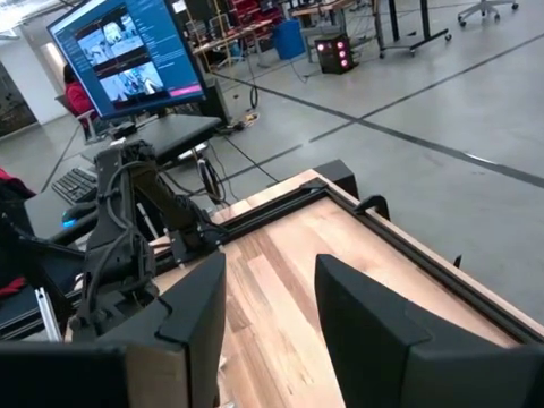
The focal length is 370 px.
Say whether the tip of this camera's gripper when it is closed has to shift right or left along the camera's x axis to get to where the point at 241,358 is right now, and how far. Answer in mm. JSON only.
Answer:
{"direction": "left", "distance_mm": 53}

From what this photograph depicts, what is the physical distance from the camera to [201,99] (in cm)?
121.4

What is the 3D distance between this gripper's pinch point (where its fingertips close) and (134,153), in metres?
0.524

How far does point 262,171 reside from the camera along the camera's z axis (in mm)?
3308

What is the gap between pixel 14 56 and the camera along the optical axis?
16.320 feet

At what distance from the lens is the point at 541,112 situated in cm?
279.7

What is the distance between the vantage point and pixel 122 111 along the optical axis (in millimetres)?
1468

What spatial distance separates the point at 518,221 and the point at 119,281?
2.096m

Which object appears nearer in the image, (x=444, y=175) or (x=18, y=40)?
(x=444, y=175)

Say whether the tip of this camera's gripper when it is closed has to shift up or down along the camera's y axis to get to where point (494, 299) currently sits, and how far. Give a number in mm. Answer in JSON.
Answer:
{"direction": "down", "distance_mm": 126}

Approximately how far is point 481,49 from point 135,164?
475.0 centimetres

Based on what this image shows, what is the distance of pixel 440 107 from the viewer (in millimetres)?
3359

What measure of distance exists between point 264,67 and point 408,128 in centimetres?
411.7

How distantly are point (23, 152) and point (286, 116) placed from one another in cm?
405.4

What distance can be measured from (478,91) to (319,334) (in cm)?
346.8

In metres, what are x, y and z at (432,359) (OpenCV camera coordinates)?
(0.023, 0.022, 0.054)

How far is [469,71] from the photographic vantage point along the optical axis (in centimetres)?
383.1

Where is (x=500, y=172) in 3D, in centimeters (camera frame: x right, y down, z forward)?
(136.0, -18.7, 233.4)

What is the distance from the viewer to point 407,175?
2602 millimetres

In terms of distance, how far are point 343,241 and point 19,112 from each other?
6.183 meters

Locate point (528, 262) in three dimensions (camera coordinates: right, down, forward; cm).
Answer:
(112.9, 25.9, 173.3)

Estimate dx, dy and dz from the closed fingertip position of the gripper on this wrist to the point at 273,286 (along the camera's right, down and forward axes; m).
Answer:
(0.002, 0.151, 0.652)

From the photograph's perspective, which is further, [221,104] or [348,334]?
[221,104]

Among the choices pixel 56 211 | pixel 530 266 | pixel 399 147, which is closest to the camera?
pixel 56 211

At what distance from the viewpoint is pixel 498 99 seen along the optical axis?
124.33 inches

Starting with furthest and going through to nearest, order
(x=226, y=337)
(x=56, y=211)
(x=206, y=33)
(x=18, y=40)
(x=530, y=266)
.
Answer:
(x=206, y=33), (x=18, y=40), (x=530, y=266), (x=56, y=211), (x=226, y=337)

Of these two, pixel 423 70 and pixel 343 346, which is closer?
pixel 343 346
